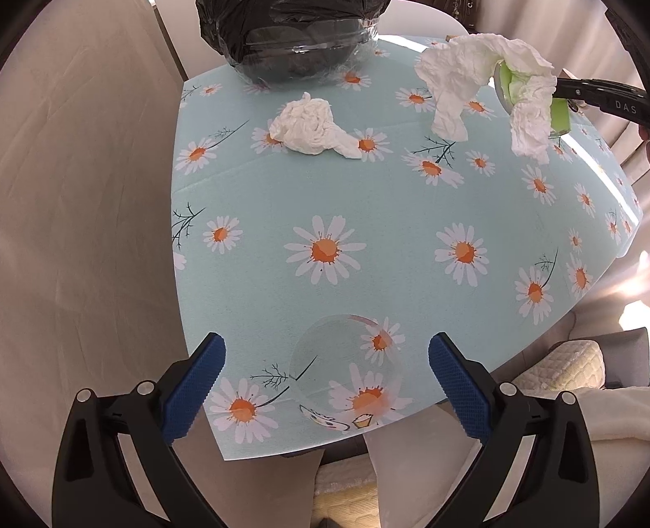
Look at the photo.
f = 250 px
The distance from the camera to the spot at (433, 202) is 9.1 inches.
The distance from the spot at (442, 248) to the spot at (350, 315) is 4.1 inches.
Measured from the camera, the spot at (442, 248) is 8.6 inches away.
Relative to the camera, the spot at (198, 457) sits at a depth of 13.6 inches.
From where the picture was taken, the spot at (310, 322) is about 8.0 inches away.
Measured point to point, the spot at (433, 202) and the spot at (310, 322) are 6.5 inches apart.
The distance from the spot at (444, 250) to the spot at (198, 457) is 21.8 inches.
